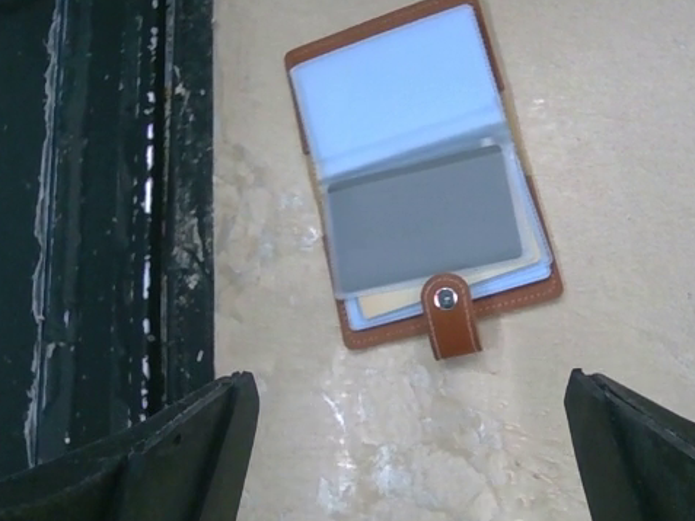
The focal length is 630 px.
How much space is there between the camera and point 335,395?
301mm

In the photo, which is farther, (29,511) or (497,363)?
(497,363)

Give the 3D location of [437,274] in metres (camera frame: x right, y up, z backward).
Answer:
(0.039, -0.006, -0.268)

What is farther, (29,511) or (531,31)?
(531,31)

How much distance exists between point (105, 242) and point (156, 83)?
0.302 ft

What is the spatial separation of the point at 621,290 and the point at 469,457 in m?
0.099

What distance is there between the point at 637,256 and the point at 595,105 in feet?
0.242

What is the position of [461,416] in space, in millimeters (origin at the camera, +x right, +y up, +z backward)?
(51, -70, -280)

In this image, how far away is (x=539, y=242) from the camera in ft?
0.894

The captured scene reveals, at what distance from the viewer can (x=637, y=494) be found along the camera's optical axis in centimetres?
9.7

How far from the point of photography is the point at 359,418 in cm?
29.6

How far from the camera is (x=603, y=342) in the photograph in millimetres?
265

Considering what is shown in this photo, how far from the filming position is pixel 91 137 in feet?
1.207

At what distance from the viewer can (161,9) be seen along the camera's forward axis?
37.2cm

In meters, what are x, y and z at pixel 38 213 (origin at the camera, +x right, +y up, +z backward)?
(-0.168, 0.026, -0.366)

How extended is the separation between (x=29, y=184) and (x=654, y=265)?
1.086 feet

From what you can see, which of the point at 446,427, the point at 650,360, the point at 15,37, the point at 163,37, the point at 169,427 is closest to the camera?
the point at 169,427

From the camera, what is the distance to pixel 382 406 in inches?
11.54

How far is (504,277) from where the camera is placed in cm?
27.6

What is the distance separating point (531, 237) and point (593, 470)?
0.540 ft

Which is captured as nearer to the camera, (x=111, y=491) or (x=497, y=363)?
(x=111, y=491)

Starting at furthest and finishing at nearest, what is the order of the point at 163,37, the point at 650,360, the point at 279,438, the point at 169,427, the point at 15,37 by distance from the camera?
the point at 15,37 → the point at 163,37 → the point at 279,438 → the point at 650,360 → the point at 169,427

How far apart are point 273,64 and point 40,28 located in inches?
5.96
